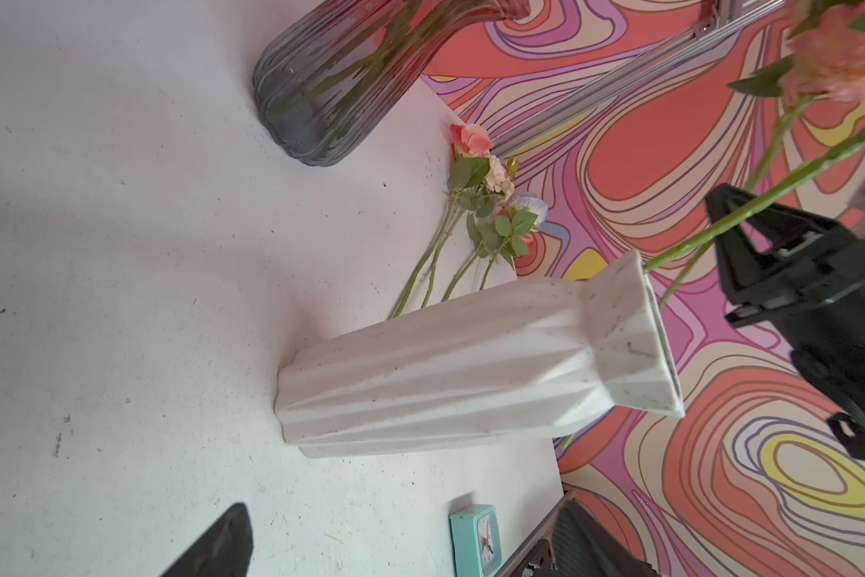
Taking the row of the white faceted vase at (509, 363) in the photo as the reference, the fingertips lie below it.
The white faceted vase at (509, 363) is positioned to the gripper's right.
